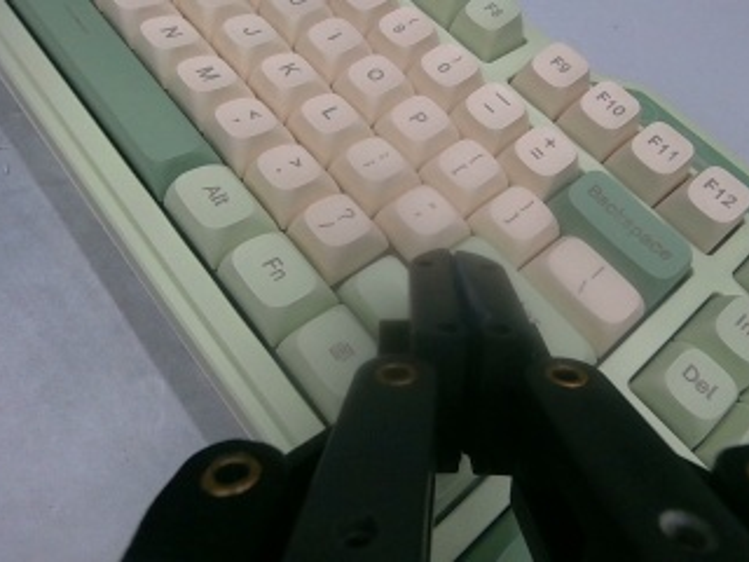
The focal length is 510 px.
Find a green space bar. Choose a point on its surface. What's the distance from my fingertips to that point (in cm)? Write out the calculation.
Where the fingertips would meet: pixel (448, 310), depth: about 11.2 cm
Green space bar: pixel (155, 136), depth: about 12.1 cm
Forward = object depth - fingertip depth = 12.1 - 11.2 = 0.9 cm
Right of the fingertips: about -6.9 cm
Down from the fingertips: about -4.1 cm
Total distance = sqrt(forward^2 + right^2 + down^2) = sqrt(0.9^2 + (-6.9)^2 + (-4.1)^2) = 8.1 cm
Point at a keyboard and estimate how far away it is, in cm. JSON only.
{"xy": [298, 141], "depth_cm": 13.3}
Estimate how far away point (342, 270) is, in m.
0.113
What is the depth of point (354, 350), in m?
0.103
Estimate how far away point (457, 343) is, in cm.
7.8
